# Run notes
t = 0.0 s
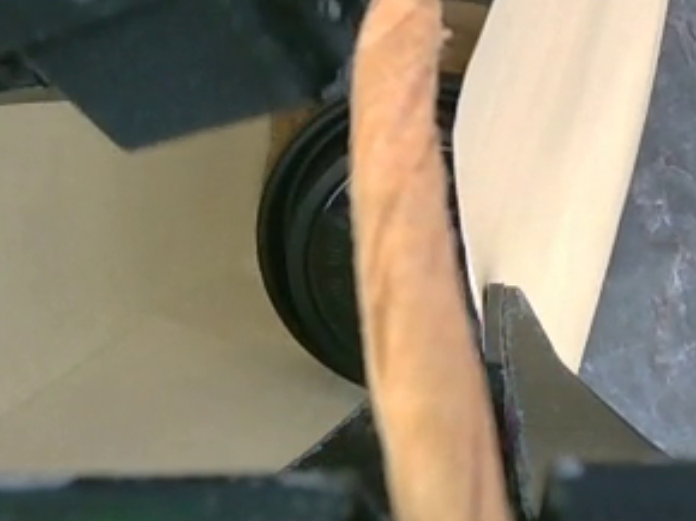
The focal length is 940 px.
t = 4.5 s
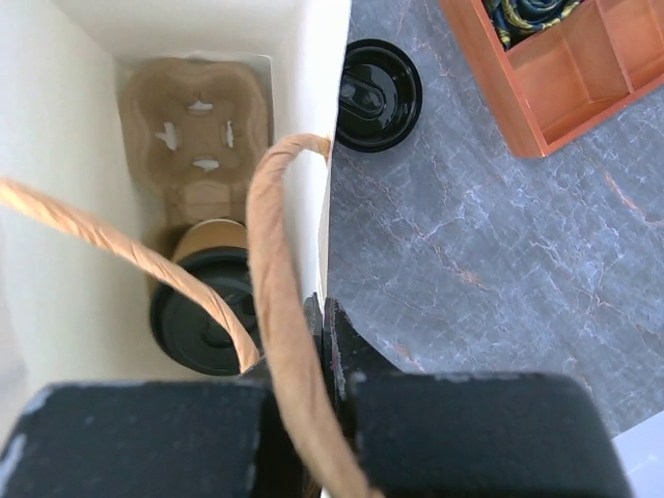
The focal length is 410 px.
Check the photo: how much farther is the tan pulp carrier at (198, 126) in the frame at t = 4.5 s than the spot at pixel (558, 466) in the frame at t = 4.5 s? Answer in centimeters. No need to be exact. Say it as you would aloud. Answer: Twenty-four centimetres.
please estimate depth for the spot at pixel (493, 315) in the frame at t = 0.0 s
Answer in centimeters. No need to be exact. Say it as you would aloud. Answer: Thirteen centimetres.
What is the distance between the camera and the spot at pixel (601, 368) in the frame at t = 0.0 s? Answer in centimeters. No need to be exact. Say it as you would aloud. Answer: Thirty-eight centimetres.
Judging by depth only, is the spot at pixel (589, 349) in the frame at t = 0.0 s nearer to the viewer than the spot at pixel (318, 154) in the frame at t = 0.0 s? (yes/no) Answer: No.
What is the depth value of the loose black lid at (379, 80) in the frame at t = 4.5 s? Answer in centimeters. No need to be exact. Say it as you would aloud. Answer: Thirty-five centimetres.
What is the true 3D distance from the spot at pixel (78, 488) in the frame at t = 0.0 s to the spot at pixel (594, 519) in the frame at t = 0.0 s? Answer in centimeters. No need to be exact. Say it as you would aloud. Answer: Two centimetres.
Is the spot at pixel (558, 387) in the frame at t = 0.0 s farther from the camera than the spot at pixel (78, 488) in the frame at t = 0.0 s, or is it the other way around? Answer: The spot at pixel (558, 387) in the frame at t = 0.0 s.
